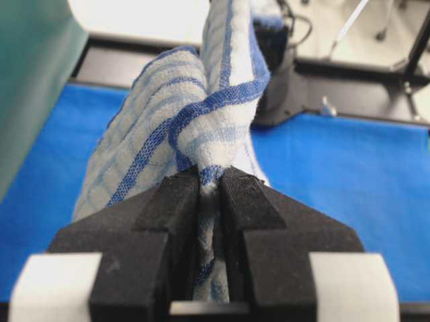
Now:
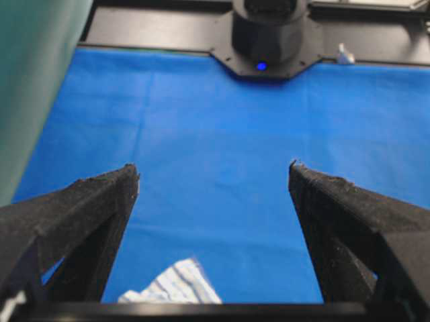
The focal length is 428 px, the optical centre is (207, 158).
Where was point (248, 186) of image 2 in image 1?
hidden
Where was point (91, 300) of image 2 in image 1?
on the gripper
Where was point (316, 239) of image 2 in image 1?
on the gripper
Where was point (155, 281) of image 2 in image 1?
hidden
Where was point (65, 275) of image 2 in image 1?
on the gripper
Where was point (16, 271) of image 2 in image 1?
on the gripper
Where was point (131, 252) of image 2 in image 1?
hidden
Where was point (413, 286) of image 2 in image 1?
on the gripper
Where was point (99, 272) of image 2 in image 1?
on the gripper
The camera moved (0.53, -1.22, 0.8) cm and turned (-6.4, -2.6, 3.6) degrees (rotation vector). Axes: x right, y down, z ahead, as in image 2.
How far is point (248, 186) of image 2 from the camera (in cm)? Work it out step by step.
In image 1: hidden, so can't triangulate
Estimated depth ≈ 63.1 cm
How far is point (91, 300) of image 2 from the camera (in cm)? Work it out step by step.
In image 1: it moves with the camera, so can't triangulate
Estimated depth ≈ 12.3 cm
